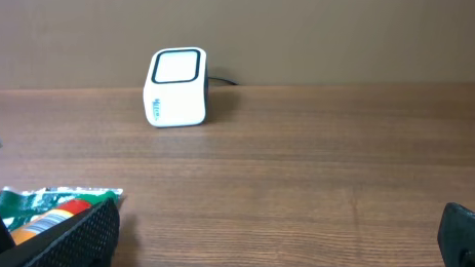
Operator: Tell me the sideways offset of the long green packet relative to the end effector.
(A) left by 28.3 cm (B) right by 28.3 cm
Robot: A
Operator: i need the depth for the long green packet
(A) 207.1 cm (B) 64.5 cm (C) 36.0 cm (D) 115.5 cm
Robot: C
